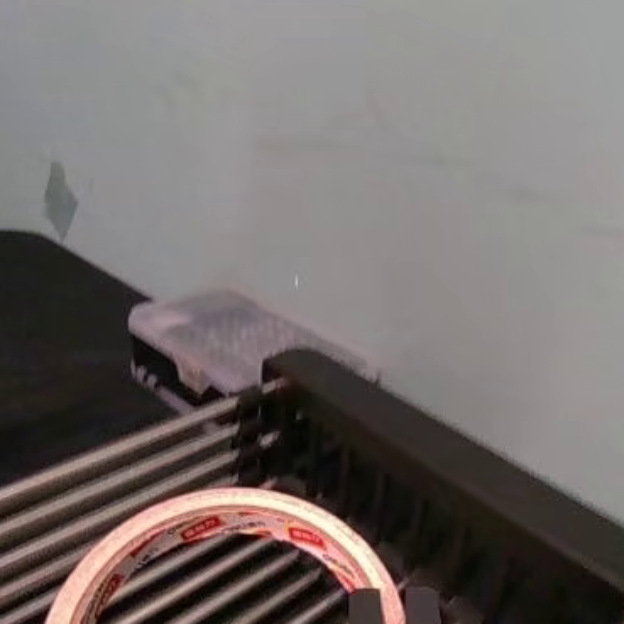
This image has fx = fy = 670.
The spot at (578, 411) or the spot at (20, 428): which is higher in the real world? the spot at (578, 411)
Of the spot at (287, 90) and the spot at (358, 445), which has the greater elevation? the spot at (287, 90)
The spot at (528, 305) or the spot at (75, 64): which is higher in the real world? the spot at (75, 64)
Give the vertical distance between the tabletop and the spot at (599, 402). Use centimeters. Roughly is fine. 9 cm
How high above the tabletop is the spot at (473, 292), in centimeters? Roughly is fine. 12 cm
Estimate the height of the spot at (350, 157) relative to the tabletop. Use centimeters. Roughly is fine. 17 cm
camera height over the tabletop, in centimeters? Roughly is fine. 25 cm
